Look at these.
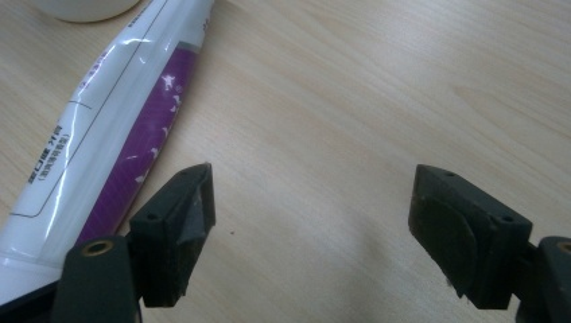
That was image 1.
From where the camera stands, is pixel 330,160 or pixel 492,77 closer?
Pixel 330,160
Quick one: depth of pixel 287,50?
16.8 cm
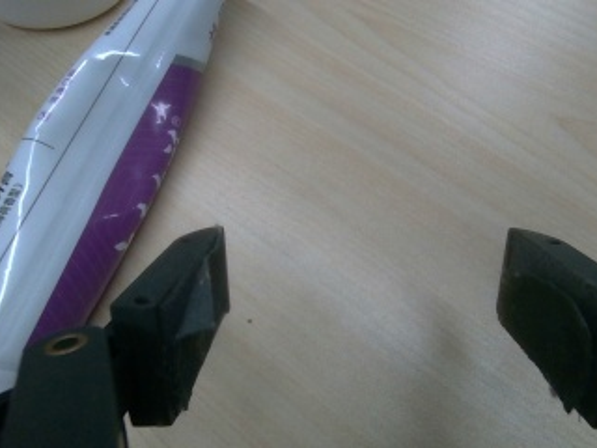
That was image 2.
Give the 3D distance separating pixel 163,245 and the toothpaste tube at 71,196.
3.1 cm
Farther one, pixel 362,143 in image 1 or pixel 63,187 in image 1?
Pixel 362,143 in image 1
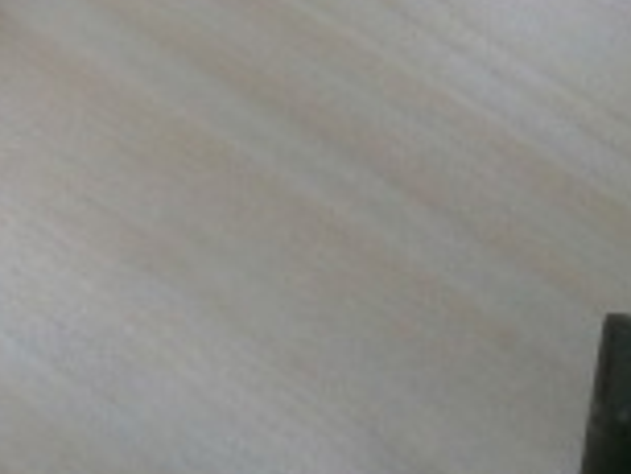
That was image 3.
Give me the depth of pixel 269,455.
12.9 cm
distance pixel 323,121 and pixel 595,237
4.9 cm
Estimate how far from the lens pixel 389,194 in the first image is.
13.3 cm
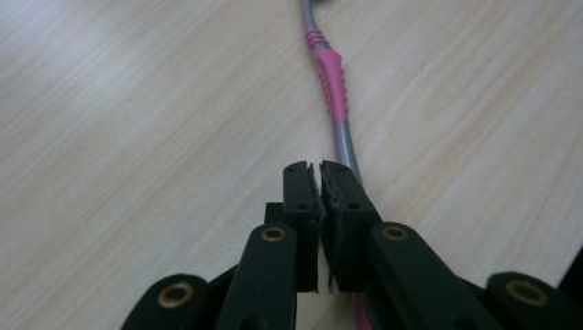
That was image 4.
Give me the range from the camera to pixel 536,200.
10.8 cm
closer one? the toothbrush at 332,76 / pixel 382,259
Pixel 382,259
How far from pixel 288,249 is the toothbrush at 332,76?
9.1 cm
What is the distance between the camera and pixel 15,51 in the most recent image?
18.6 cm
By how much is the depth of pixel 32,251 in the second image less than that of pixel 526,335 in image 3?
3.8 cm
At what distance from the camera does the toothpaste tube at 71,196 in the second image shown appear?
11.5 cm
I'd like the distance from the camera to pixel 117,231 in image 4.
13.0 cm
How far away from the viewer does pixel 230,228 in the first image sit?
12.5 cm
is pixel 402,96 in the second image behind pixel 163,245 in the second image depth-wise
Yes
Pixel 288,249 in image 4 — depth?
6.4 cm
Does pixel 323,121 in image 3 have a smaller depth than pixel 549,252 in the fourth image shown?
No
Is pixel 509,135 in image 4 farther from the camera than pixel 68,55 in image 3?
No
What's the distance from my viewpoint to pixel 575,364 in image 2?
6.8 cm
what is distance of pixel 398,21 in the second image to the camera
17.8 cm
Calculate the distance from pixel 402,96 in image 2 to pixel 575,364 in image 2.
12.0 cm
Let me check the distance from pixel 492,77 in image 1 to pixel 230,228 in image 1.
16.4 cm
